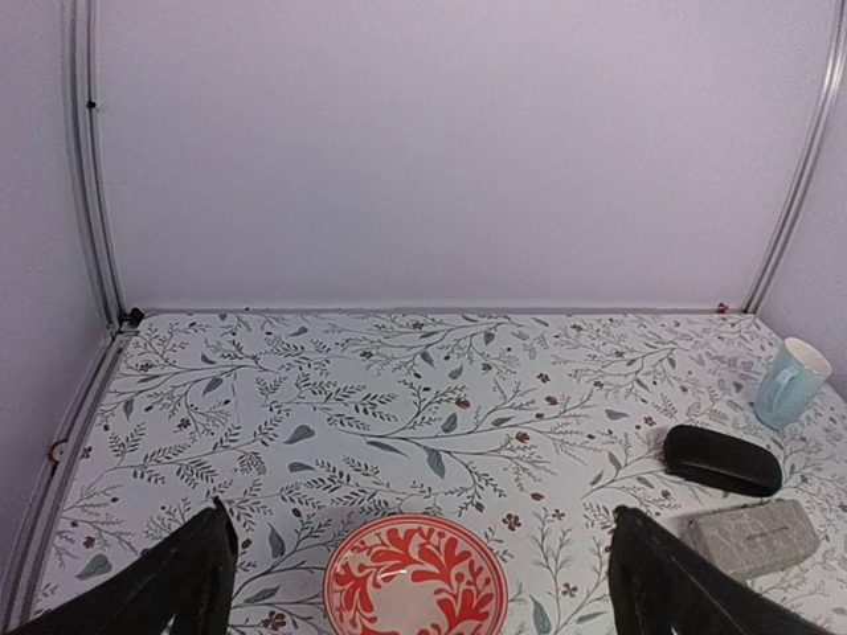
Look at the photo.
### How far in the gripper's pointing direction does the grey case @ (757, 541) lie beyond the fingertips? Answer in millimeters.
around 115 millimetres

### What planar move lines the claw up with the grey case @ (757, 541), no forward motion? Answer in millimeters.
right by 310 millimetres; down by 232 millimetres

### Is the gripper to the left of the black case @ (707, 457) in the image? Yes or no?
yes

### What would it take, sideways and vertically, for the arm to point at the red bowl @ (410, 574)? Answer in millimeters.
left by 7 millimetres; down by 208 millimetres

### how much further does the gripper need to advance to be level with the black case @ (707, 457)
Answer in millimeters.
around 227 millimetres

